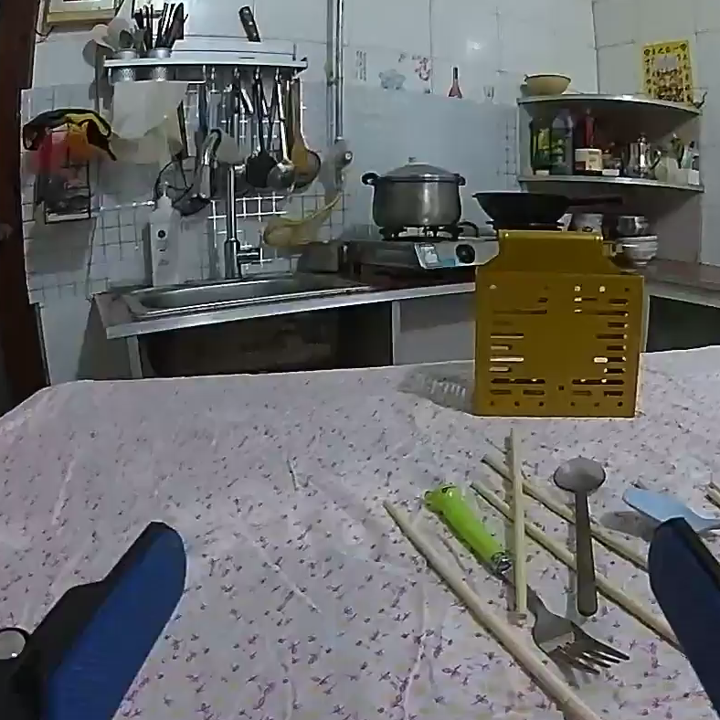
Prompt: In this frame rotated by 180 degrees, is the light blue plastic spoon at (660,506) to the right or left of the green handle?
Response: left

Prompt: After swapping the positions of the light blue plastic spoon at (660,506) and the green handle in an editor, which side of the light blue plastic spoon at (660,506) is the green handle on, left or right?
Response: right

